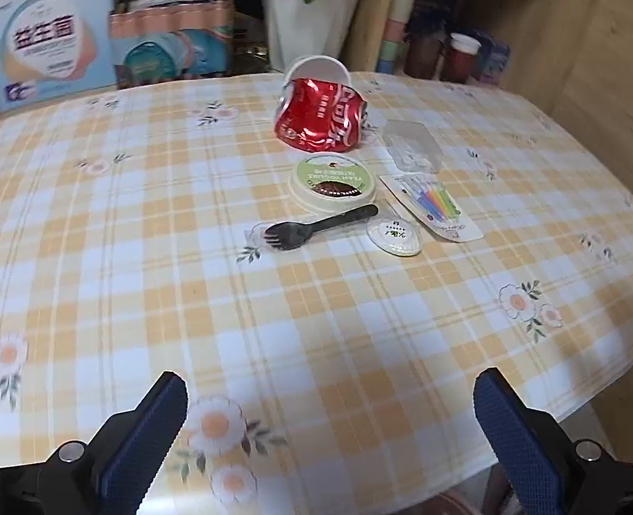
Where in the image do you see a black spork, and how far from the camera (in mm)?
(314, 230), 324 mm

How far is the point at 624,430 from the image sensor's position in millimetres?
630

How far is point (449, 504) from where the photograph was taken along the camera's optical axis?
39.2 centimetres

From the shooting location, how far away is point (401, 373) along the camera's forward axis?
0.814 feet

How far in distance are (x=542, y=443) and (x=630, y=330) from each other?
376mm

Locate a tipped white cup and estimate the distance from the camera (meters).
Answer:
[318, 70], 0.424 meters

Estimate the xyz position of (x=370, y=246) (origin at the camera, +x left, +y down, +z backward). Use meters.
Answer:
(-0.047, -0.009, -0.326)

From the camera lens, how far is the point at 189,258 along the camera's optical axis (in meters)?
0.292

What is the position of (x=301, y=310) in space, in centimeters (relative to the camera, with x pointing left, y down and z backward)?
(1.1, 3.9, -27.3)

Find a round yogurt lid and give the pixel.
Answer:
(334, 183)

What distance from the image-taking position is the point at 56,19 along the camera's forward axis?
0.431 meters

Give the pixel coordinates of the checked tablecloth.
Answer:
(145,257)

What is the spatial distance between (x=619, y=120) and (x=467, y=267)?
0.680m

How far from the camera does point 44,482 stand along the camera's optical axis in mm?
52

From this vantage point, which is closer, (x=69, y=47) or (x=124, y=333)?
(x=124, y=333)

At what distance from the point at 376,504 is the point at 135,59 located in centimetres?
64.3

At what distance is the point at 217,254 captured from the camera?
29.8 centimetres

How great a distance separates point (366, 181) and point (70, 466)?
13.32 inches

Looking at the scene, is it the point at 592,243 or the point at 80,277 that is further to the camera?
the point at 592,243

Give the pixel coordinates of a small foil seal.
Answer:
(394,235)

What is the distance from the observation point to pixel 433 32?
841 millimetres

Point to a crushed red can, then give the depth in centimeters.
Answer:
(320,118), 41.0 centimeters
